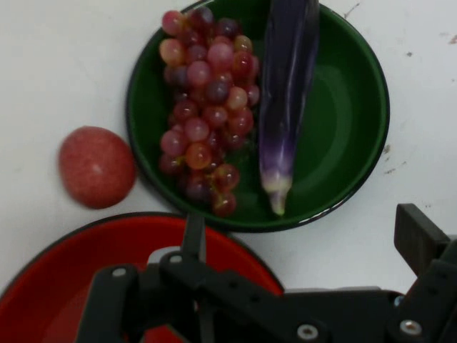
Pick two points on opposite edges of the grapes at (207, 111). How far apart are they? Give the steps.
Real span ≈ 6.6 cm
Edges: (171, 111), (252, 112)
Span in pixels = √((252 - 171)² + (112 - 111)²) = 81 px
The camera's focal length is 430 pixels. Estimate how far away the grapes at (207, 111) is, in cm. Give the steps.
Distance = focal length × real span / span in pixels = 430 × 6.6 / 81 = 35.0 cm
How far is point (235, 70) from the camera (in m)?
0.348
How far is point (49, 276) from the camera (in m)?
0.325
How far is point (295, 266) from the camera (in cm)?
34.9
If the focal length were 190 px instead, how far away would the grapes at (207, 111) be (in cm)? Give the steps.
Distance = focal length × real span / span in pixels = 190 × 6.6 / 81 = 15.5 cm
